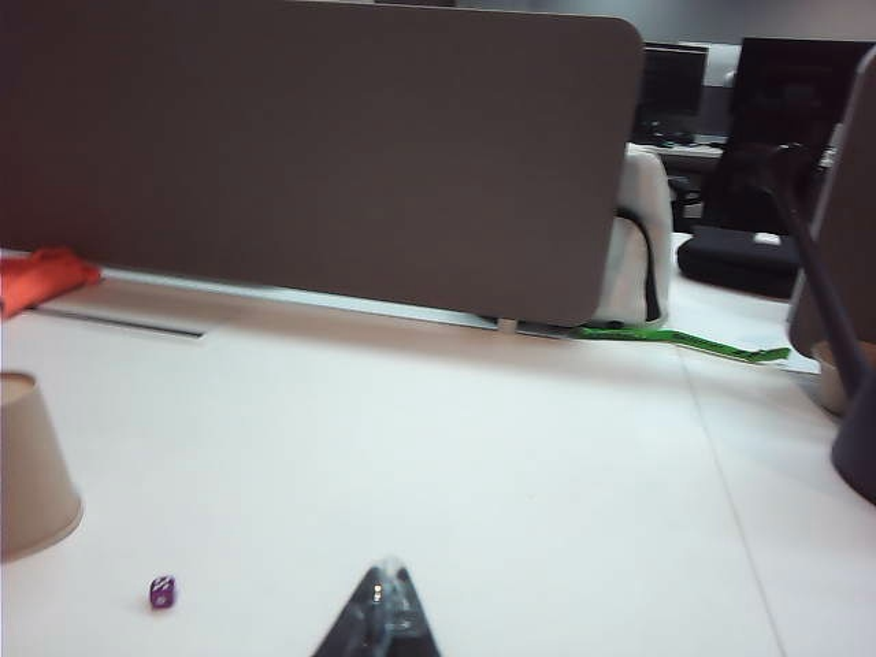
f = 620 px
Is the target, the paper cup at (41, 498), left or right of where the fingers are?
left

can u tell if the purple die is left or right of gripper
left

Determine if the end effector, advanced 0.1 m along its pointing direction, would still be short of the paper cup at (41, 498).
yes

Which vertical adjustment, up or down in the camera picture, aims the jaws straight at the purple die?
down

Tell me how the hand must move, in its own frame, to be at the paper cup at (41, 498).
0.235 m to the left, 0.199 m down, 0.196 m forward

